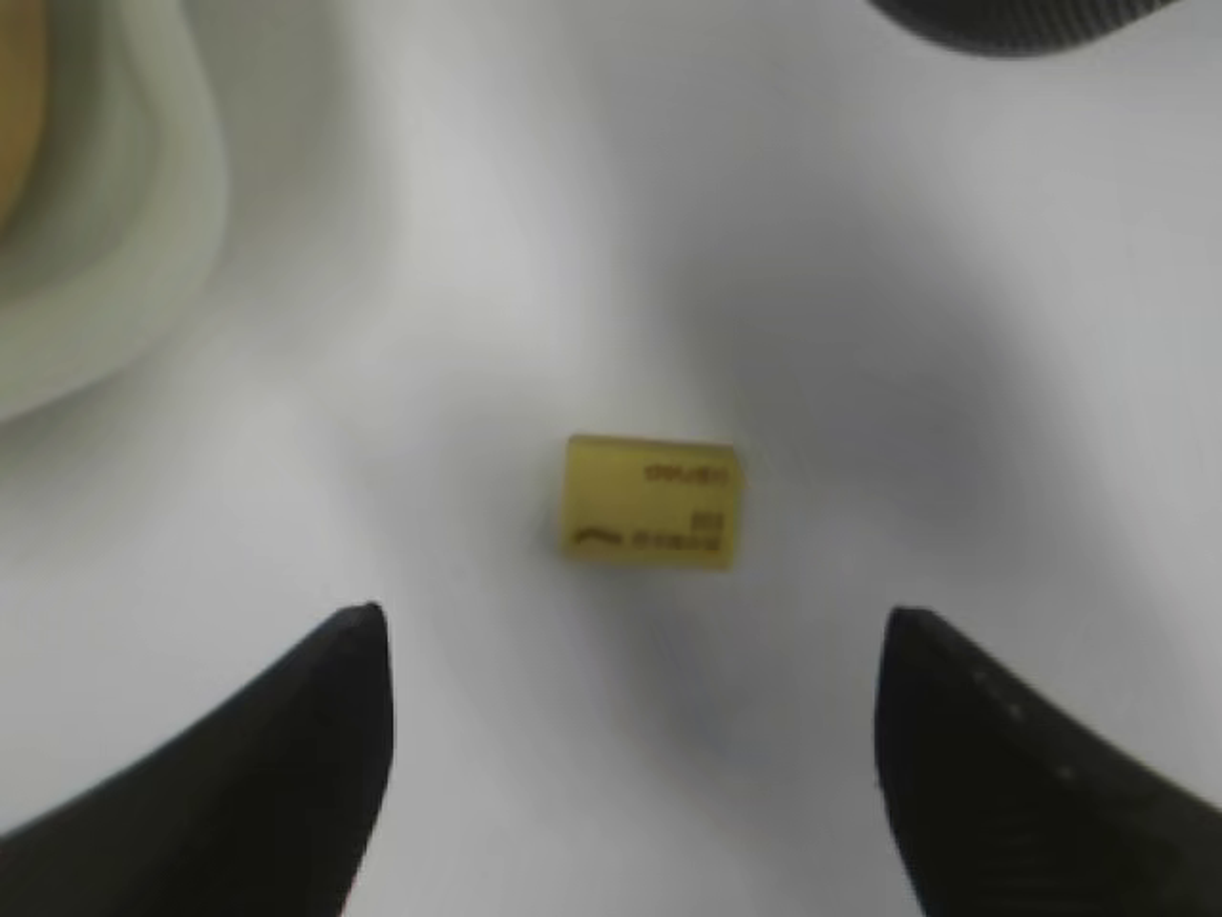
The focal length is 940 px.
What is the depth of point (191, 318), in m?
0.177
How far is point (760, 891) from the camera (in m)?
0.195
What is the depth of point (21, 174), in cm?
16.0
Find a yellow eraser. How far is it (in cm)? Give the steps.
Pixel: (646, 501)
Opposite edges: (563, 496), (738, 509)
Apparent size = √((738 - 563)² + (509 - 496)²) = 175 px
Actual size ≈ 3.2 cm
Distance from the camera = focal length × actual size / apparent size = 940 × 3.2 / 175 = 17.2 cm
